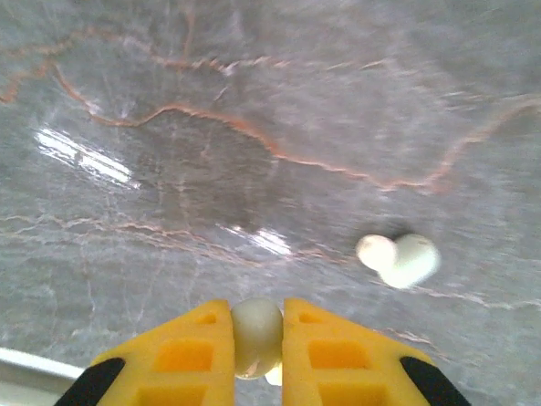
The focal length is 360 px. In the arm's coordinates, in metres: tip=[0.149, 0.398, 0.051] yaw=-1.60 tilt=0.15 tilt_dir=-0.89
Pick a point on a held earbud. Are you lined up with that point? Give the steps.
Held earbud: pixel (256, 326)
Going straight down, the gripper lands at: (261, 318)
Gap right in the picture ≈ -0.002 m
Gap up in the picture ≈ 0.006 m (measured parallel to the ground, though from here the point appears below the landing spot)
Picture right, in the arm's axes = (cos(yaw), sin(yaw)) = (cos(-1.60), sin(-1.60)) = (-0.029, -1.000)
Picture up, in the arm's axes = (-sin(yaw), cos(yaw)) = (1.000, -0.029)
Move = gap right × picture right + gap up × picture up = -0.002 × (-0.029, -1.000) + 0.006 × (1.000, -0.029) = (0.006, 0.002) m
Target = tip + move = (0.149, 0.398) + (0.006, 0.002) = (0.155, 0.400) m
Length of the move = √(0.006² + 0.002²) = 0.006 m
Lined up (within 0.02 m)? 0.006 < 0.02, so yes
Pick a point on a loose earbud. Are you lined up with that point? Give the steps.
Loose earbud: pixel (401, 259)
Going straight down, the gripper lands at: (261, 318)
Gap right in the picture ≈ 0.052 m
Gap up in the picture ≈ -0.002 m
Picture right, in the arm's axes = (cos(yaw), sin(yaw)) = (cos(-1.60), sin(-1.60)) = (-0.029, -1.000)
Picture up, in the arm's axes = (-sin(yaw), cos(yaw)) = (1.000, -0.029)
Move = gap right × picture right + gap up × picture up = 0.052 × (-0.029, -1.000) + (-0.002) × (1.000, -0.029) = (-0.004, -0.052) m
Target = tip + move = (0.149, 0.398) + (-0.004, -0.052) = (0.145, 0.346) m
Length of the move = √((-0.004)² + (-0.052)²) = 0.052 m
Lined up (within 0.02 m)? 0.052 ≥ 0.02, so no
